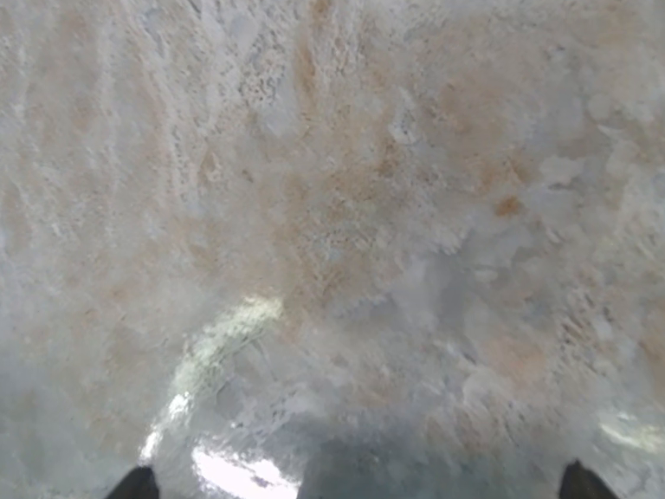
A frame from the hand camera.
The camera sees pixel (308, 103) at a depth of 4.9 inches.
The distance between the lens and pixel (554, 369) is 4.9 inches.
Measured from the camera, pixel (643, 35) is 4.2 inches away.
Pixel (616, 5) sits 4.2 inches from the camera.
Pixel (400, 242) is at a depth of 5.0 inches.
